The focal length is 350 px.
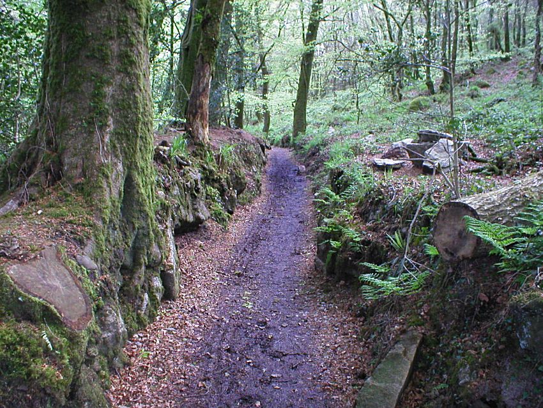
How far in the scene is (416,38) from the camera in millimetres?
5348

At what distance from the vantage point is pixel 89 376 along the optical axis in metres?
3.50

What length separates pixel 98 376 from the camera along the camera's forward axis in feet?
12.1

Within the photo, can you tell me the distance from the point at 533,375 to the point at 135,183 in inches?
193

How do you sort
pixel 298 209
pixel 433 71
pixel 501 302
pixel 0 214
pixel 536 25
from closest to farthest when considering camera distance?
pixel 501 302, pixel 0 214, pixel 298 209, pixel 536 25, pixel 433 71

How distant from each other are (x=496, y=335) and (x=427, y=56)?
4098 millimetres

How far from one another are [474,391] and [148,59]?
232 inches

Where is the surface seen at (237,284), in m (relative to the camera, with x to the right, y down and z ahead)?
(-0.67, 1.58, 6.92)

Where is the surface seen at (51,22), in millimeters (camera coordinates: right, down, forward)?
(-3076, -2540, 4922)

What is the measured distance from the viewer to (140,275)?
5070mm

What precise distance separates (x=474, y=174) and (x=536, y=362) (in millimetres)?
5078

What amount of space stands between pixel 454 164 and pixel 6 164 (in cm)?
609

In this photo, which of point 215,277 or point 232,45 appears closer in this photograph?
point 215,277

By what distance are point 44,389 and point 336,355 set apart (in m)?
3.37

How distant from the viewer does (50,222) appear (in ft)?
13.1

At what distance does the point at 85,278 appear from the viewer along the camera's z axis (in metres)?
3.78

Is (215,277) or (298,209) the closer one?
(215,277)

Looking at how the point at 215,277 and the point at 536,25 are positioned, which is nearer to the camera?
the point at 215,277

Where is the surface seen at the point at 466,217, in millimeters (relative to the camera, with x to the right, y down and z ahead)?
(2069, 139, 3746)

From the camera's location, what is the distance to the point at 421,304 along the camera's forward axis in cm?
423

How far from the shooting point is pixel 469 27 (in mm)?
25453

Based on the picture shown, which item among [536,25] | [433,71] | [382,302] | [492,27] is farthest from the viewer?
[492,27]

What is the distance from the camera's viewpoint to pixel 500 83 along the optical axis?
19.7 meters
